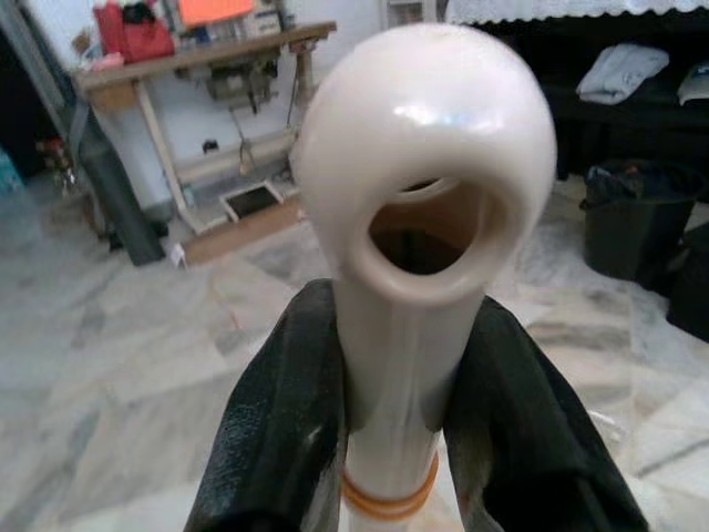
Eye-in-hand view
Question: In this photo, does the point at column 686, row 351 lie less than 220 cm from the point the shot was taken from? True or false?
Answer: True

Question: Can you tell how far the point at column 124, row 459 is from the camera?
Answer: Maybe 100.4 cm.

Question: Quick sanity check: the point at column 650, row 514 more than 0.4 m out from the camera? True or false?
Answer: True

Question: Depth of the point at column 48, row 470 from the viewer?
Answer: Roughly 100.8 cm.

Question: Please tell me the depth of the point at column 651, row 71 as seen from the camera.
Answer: It's 128.0 cm away.

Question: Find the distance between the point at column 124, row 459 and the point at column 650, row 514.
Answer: That's roughly 105.4 cm.

